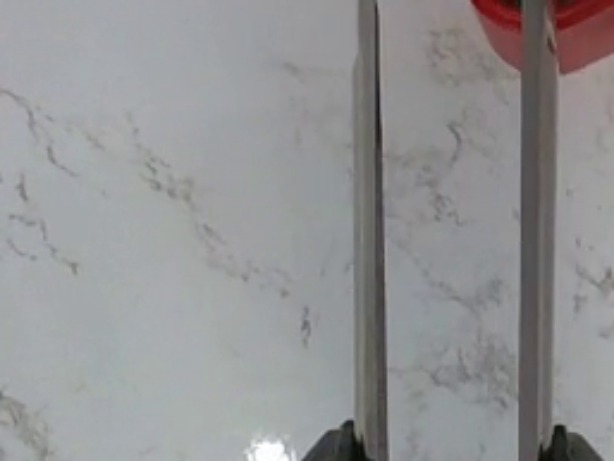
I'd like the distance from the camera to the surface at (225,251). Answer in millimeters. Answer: I'd say 324 millimeters.
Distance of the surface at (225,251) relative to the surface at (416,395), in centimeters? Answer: 8 centimeters
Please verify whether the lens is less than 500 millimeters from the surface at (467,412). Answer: yes
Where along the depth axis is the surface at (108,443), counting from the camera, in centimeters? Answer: Approximately 33 centimeters.
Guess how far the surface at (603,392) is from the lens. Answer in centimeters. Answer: Roughly 28 centimeters from the viewpoint.
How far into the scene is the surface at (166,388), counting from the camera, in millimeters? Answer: I'd say 328 millimeters.
